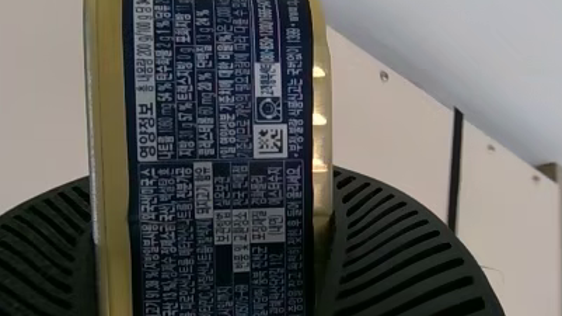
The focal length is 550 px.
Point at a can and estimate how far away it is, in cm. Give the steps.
Location: (222, 266)
Endpoints: (91, 191), (332, 183)
Apparent size = √((332 − 91)² + (191 − 183)²) = 241 px
Physical size ≈ 4.6 cm
Distance = focal length × physical size ÷ apparent size = 550 × 4.6 ÷ 241 = 10.5 cm
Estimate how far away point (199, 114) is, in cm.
10.3
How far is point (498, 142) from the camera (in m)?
0.903
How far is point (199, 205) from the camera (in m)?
0.104
